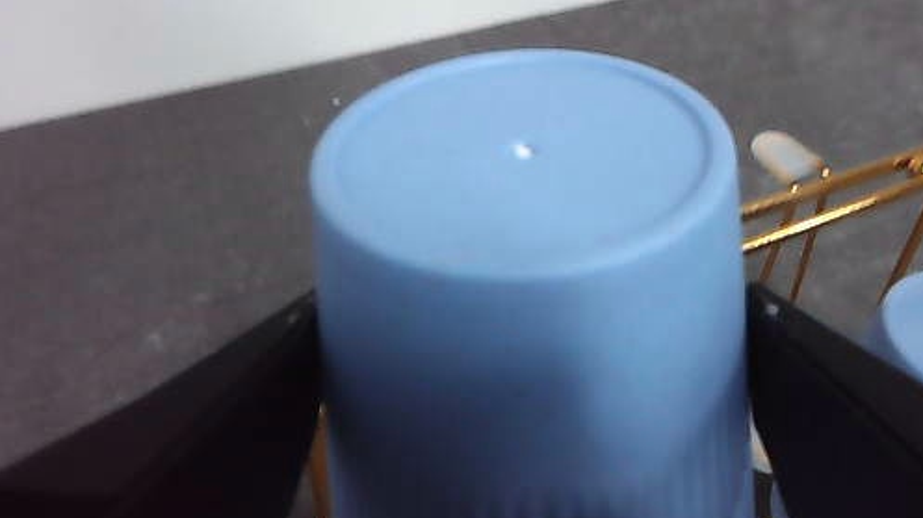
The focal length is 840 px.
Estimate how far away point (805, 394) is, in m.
0.106
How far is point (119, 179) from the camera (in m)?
0.536
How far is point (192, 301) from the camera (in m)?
0.458
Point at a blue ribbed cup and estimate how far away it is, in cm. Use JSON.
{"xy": [526, 210], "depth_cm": 9.5}
